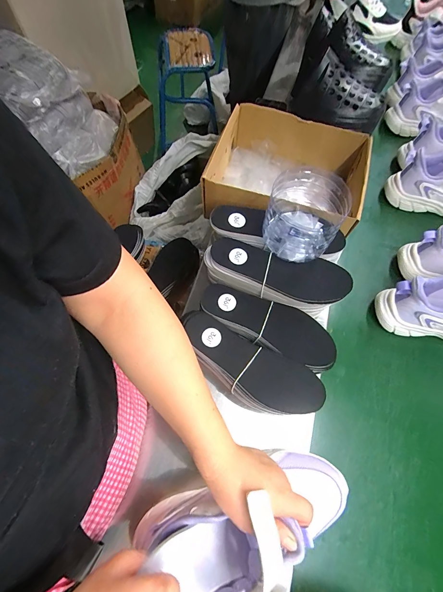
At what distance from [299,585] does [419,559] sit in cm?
16.9

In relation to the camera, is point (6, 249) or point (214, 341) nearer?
point (6, 249)

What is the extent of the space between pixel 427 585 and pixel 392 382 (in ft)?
0.838

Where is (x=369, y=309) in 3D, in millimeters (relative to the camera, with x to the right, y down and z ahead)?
(275, 25, 537)

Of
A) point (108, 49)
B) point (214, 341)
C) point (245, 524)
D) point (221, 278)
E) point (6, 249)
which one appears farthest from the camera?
point (108, 49)

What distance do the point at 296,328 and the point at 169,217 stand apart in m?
0.854

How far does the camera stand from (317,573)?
0.373 metres

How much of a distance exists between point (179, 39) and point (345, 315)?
1.385 m

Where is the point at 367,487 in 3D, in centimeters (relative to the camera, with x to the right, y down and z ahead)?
(21.4, 28.0, 42.4)

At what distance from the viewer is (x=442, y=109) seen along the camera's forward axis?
2.223ft

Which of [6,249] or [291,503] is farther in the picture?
[291,503]

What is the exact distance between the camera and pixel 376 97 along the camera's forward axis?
0.534 m

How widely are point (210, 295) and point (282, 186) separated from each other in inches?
7.58

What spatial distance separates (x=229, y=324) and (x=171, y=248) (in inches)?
12.82

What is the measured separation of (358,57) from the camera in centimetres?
57.0

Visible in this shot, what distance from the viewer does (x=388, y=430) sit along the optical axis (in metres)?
0.455

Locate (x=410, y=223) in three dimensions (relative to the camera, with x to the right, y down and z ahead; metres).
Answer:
(0.415, -0.160, 0.633)

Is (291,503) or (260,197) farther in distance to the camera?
(260,197)

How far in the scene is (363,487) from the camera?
423mm

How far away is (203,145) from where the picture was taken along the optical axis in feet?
4.110

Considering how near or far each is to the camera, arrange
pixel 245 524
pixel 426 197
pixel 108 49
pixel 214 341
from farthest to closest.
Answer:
pixel 108 49 → pixel 426 197 → pixel 214 341 → pixel 245 524

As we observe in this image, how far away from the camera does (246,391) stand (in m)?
0.389

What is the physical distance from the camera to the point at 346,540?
39.4 centimetres
